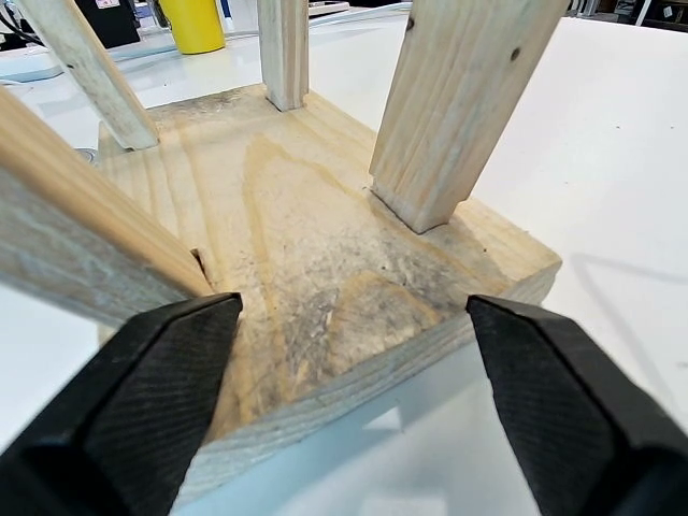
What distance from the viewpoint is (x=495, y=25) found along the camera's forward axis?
0.275ft

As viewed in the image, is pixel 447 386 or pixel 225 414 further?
pixel 447 386

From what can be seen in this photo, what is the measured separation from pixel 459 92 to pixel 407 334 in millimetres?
73

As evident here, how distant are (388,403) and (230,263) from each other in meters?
0.07

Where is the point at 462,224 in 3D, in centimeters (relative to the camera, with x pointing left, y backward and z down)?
(-4.5, -12.9, -2.2)

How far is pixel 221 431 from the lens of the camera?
3.11 inches

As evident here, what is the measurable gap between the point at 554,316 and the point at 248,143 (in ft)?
0.59

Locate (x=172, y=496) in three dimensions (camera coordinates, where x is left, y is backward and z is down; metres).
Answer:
(0.036, -0.066, 0.044)

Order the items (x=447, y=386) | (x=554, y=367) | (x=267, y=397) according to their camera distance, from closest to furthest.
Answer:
(x=554, y=367) → (x=267, y=397) → (x=447, y=386)

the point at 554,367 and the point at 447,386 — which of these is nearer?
the point at 554,367

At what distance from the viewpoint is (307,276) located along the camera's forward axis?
4.33 inches

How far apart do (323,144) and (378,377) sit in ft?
0.46

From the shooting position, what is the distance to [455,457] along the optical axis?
0.10 meters

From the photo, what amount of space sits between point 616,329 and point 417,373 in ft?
0.27

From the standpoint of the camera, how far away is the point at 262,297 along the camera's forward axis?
0.343ft

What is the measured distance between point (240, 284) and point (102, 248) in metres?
0.04

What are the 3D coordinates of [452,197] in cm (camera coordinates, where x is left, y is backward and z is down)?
(-3.7, -11.7, -3.0)

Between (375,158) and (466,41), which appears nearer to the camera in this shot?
(466,41)

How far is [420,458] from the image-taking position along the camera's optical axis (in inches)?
4.02

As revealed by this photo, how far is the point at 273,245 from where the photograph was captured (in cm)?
12.2

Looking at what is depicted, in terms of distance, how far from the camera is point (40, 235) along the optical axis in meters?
0.06

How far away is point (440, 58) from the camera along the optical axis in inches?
3.84

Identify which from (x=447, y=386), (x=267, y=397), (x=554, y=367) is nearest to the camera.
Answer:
(x=554, y=367)
